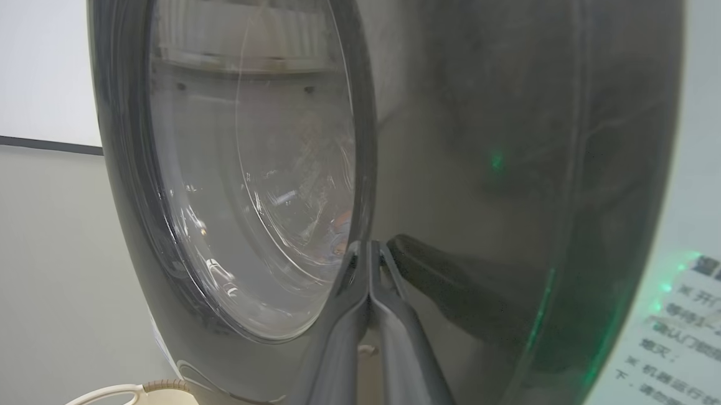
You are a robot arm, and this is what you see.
Q1. How far into the scene is the spot at 55,210, counting from the camera in centimeters? Round it. Number only.
A1. 85

Q2. hey which is further back, the spot at 113,303 or the spot at 113,240
A2. spot at 113,240

Q3. Now find how far the spot at 80,253 is from the spot at 55,210. [centimeters] Round it. Number only.
A3. 25

Q4. So how far away from us is the spot at 106,331 in this picture in centimeters? Round it. Number only.
A4. 56

Q5. Depth to the spot at 162,399, please. [centimeters] Round it. Number only.
A5. 35

Q6. Looking at this photo, what's the depth of the spot at 125,307 in centimeters? Round it. Number only.
A6. 62

Q7. Say the depth of the spot at 80,253. [centimeters] Round it. Number only.
A7. 73

Q8. What is the true 3D distance from the spot at 113,303 to the spot at 125,307 in centimeters? Round it. Number only.
A8. 3

